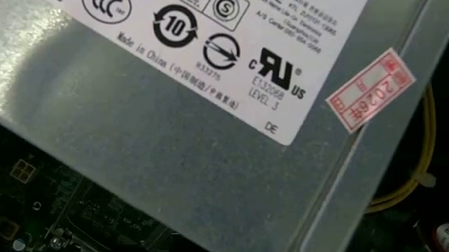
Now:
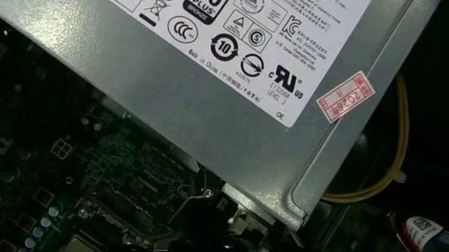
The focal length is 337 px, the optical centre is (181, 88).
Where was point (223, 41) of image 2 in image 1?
[173, 16]
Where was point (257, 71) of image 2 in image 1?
[230, 60]
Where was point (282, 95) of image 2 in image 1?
[272, 95]
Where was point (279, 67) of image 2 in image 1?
[265, 51]
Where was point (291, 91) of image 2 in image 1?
[286, 87]
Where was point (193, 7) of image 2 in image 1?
out of view
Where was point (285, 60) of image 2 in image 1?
[273, 40]
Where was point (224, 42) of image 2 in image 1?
[175, 18]
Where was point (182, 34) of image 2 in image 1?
[107, 10]
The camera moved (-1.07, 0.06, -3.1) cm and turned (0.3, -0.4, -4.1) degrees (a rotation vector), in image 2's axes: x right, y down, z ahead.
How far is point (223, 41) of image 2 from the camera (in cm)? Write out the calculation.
In image 1: (173, 16)
Lens distortion: small
With the camera's turn undone = (173, 16) rotated by (-0.3, 0.4, 4.1) degrees = (180, 18)
Disparity in x = 180 - 223 = -43 px
Pixels from centre = 180 - 181 = -1 px
Depth = (focal length * move right - pixels from centre * move ahead) / disparity = (337 * (-1.07) - (-1) * (-3.1)) / (-43) = (-360.59 - 3.1) / (-43) = -363.69 / (-43) = 8.5 cm
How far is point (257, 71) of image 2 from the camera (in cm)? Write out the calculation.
In image 1: (230, 60)
Lens distortion: small
With the camera's turn undone = (230, 60) rotated by (-0.3, 0.4, 4.1) degrees = (234, 65)
Disparity in x = 234 - 257 = -23 px
Pixels from centre = 234 - 181 = 53 px
Depth = (focal length * move right - pixels from centre * move ahead) / disparity = (337 * (-1.07) - 53 * (-3.1)) / (-23) = (-360.59 - (-164.3)) / (-23) = -196.29 / (-23) = 8.5 cm
